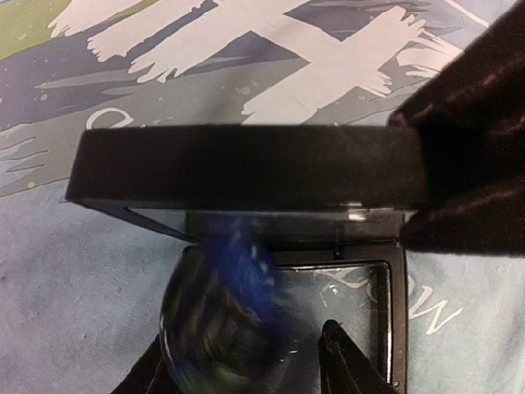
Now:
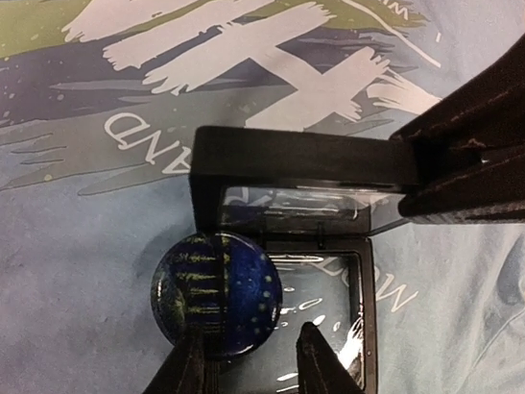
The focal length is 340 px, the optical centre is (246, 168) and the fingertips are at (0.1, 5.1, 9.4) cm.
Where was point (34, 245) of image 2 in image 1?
[16, 257]
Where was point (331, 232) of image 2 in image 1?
[352, 236]
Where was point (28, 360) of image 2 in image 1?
[14, 372]
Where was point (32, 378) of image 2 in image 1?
[16, 390]
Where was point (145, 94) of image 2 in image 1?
[130, 84]
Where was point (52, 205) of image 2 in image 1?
[34, 213]
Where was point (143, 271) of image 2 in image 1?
[125, 285]
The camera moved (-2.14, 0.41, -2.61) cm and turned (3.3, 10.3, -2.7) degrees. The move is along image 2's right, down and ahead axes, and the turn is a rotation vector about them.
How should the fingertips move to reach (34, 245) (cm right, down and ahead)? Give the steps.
In image 1: (16, 257)
Lens distortion: too large to triangulate
Depth by eye ≈ 10.9 cm
Right of the camera ≈ -8.1 cm
Down from the camera ≈ 2.9 cm
From the fingertips = (right, down, depth) − fingertips = (-8.1, 2.9, 10.9) − (0.1, 5.1, 9.4) = (-8.2, -2.2, 1.5) cm
Between the fingers? no
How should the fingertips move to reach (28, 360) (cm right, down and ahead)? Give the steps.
In image 1: (14, 372)
Lens distortion: too large to triangulate
Depth by eye ≈ 9.1 cm
Right of the camera ≈ -7.9 cm
Down from the camera ≈ 6.9 cm
From the fingertips = (right, down, depth) − fingertips = (-7.9, 6.9, 9.1) − (0.1, 5.1, 9.4) = (-8.0, 1.8, -0.3) cm
Between the fingers? no
